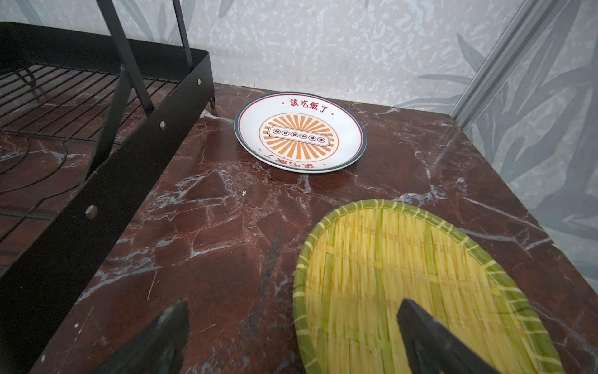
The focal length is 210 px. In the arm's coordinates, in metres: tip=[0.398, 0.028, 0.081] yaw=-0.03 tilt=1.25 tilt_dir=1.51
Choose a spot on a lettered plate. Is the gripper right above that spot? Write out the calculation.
Lettered plate: at (300, 133)
Where the gripper would land: (282, 345)
Offset right in the image ≈ 0.014 m
Offset up in the image ≈ 0.238 m
Image right, in the arm's axes = (cos(yaw), sin(yaw)) = (cos(-0.03), sin(-0.03)) = (1.000, -0.030)
Image up, in the arm's axes = (-sin(yaw), cos(yaw)) = (0.030, 1.000)
Move = offset right · image right + offset up · image up = 0.014 · (1.000, -0.030) + 0.238 · (0.030, 1.000) = (0.021, 0.238) m
Target = tip + move = (0.398, 0.028) + (0.021, 0.238) = (0.419, 0.266) m
Distance to move = √(0.021² + 0.238²) = 0.239 m
Lined up (within 0.02 m)? 0.239 ≥ 0.02, so no
